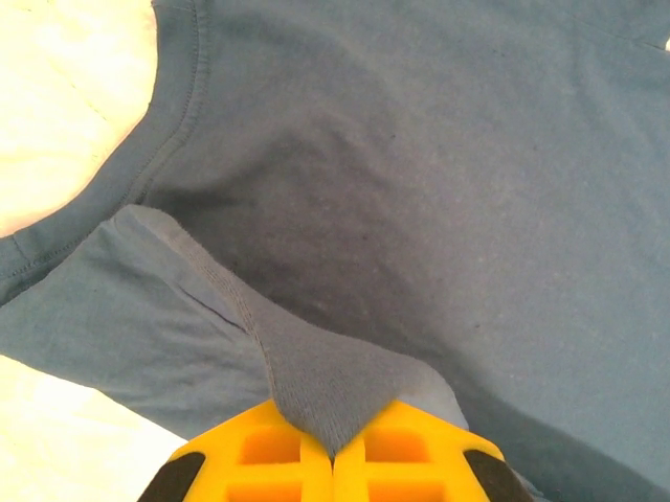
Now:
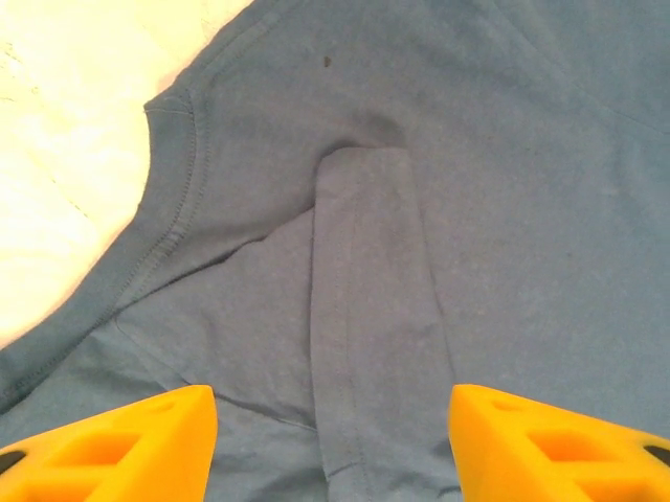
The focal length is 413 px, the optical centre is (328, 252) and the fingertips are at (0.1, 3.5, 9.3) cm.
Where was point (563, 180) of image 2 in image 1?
[527, 80]
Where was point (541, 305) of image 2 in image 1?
[511, 194]
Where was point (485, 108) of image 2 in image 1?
[456, 13]
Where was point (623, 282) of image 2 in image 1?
[583, 174]
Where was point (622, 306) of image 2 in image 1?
[583, 196]
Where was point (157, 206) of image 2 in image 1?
[166, 102]
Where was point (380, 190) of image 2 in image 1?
[362, 92]
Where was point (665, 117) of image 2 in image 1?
[614, 22]
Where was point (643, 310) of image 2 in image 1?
[600, 199]
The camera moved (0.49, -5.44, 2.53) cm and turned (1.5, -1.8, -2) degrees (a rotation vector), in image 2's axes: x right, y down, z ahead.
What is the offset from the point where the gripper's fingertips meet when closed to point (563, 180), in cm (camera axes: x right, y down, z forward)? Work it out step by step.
In image 1: (527, 80)
Lens distortion: small
Corrected for the turn = (527, 80) rotated by (-1.5, 1.8, 2) degrees = (547, 97)
Shift in y = 97 - 180 = -83 px
Pixels from centre = 97 - 252 = -155 px
Depth = (focal length * move down - pixels from centre * move ahead) / shift = (413 * (-5.44) - (-155) * 2.53) / (-83) = (-2246.72 - (-392.15)) / (-83) = -1854.57 / (-83) = 22.3 cm
Right of the camera ~ 12.8 cm
Down from the camera ~ -4.0 cm
From the fingertips = (right, down, depth) - fingertips = (12.8, -4.0, 22.3) - (0.1, 3.5, 9.3) = (12.7, -7.5, 13.0) cm
Would closing now pinch that exact spot? no
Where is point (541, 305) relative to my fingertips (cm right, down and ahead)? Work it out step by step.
In image 1: (511, 194)
Lens distortion: small
Corrected for the turn = (511, 194) rotated by (-1.5, 1.8, 2) degrees = (528, 211)
Shift in y = 211 - 305 = -94 px
Pixels from centre = 211 - 252 = -41 px
Depth = (focal length * move down - pixels from centre * move ahead) / shift = (413 * (-5.44) - (-41) * 2.53) / (-94) = (-2246.72 - (-103.73)) / (-94) = -2142.99 / (-94) = 22.8 cm
Right of the camera = (x - centre x) * depth / focal length = (541 - 328) * 22.8 / 413 = 11.8 cm
Down from the camera = (y - centre y) * depth / focal length = (305 - 252) * 22.8 / 413 = 2.9 cm
From the fingertips = (right, down, depth) - fingertips = (11.8, 2.9, 22.8) - (0.1, 3.5, 9.3) = (11.7, -0.6, 13.5) cm
Would closing now pinch that exact spot? no
